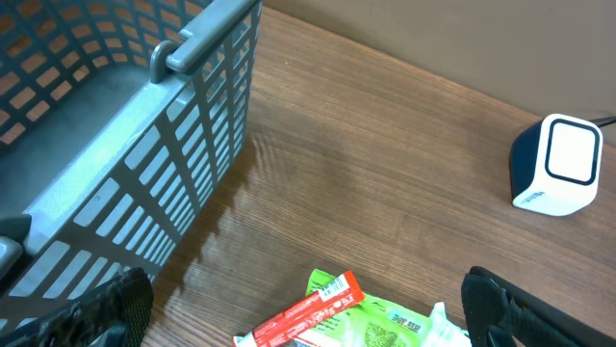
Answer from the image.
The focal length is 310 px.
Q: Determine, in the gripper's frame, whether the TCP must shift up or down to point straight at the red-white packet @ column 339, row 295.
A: down
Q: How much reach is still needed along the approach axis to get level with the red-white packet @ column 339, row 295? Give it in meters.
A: 0.175
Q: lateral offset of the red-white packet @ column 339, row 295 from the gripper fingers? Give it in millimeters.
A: 33 to the right
